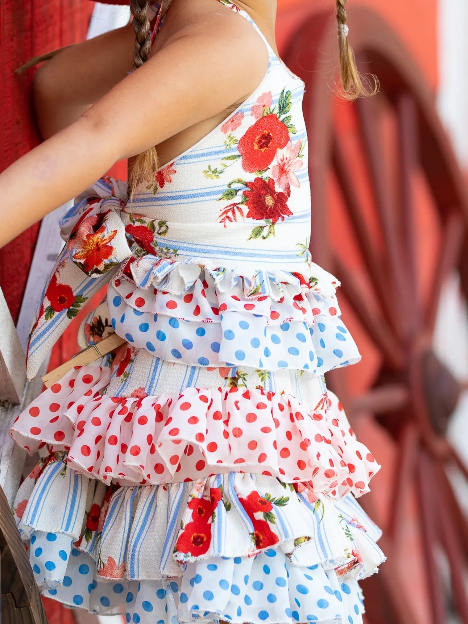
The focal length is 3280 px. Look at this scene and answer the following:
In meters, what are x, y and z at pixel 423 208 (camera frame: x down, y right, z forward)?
(-0.24, 0.45, 7.69)

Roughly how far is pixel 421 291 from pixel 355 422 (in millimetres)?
1757

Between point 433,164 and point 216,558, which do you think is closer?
point 216,558

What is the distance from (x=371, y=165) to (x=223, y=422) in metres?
2.76

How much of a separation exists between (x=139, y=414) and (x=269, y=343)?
0.59 feet

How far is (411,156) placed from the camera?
21.9 ft

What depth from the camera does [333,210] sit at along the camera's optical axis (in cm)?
697

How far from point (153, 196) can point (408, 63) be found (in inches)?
100

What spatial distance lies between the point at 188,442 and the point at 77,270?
1.43 ft

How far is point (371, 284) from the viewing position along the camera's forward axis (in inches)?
257

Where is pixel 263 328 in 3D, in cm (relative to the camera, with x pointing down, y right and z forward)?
(2, 4, 394)

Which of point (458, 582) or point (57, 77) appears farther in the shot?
point (458, 582)

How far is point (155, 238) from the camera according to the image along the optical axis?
13.4ft

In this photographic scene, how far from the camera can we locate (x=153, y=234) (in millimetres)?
4075

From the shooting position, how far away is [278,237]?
13.4 feet

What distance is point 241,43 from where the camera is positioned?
3.91m

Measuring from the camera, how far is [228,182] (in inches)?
158

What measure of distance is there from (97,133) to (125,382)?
454 millimetres

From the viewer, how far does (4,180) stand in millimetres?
3643

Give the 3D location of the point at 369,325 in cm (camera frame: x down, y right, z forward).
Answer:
(3, 26, 626)

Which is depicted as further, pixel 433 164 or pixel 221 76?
pixel 433 164
